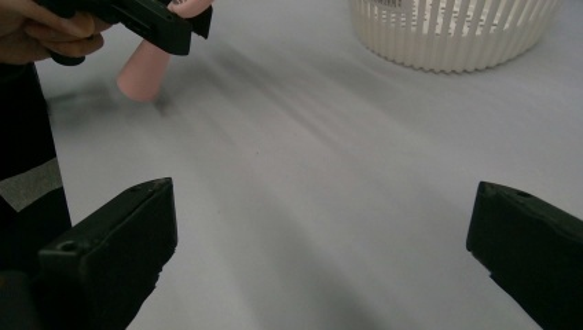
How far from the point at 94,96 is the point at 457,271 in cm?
35.0

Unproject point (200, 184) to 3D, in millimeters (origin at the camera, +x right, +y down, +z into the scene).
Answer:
(-62, 14, 203)

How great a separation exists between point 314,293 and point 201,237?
0.075 m

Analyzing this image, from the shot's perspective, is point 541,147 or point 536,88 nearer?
point 541,147

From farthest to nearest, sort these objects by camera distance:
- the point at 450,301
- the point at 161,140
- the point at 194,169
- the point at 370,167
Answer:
the point at 161,140 > the point at 194,169 > the point at 370,167 > the point at 450,301

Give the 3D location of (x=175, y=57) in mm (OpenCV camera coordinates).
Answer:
(-124, -115, 319)

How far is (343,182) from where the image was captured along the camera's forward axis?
0.586ft

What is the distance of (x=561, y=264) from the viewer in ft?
0.206

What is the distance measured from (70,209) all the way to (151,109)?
0.343 ft

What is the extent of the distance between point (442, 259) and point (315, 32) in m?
0.226

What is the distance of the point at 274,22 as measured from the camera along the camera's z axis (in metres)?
0.311

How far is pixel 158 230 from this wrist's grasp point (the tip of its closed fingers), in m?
0.056

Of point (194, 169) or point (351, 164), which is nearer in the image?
point (351, 164)

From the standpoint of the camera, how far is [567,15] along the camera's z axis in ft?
0.727

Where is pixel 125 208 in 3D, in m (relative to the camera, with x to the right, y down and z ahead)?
(-0.039, 0.010, 0.070)

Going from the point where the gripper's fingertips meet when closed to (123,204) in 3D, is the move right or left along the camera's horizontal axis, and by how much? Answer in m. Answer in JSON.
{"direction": "left", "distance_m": 0.050}

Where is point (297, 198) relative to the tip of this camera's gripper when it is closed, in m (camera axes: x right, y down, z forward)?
(-0.005, 0.014, 0.066)

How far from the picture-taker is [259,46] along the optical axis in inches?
11.44

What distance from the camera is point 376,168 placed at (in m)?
0.179

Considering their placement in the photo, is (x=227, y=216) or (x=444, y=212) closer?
(x=444, y=212)

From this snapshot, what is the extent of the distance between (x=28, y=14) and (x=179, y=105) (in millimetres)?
110

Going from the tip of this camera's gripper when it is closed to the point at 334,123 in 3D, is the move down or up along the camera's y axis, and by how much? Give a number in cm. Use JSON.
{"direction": "up", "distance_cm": 3.6}

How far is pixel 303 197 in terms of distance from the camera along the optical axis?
0.585 ft

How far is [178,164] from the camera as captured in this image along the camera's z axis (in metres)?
0.220

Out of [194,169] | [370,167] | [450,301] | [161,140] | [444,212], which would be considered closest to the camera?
[450,301]

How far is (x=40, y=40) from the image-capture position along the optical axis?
21.9cm
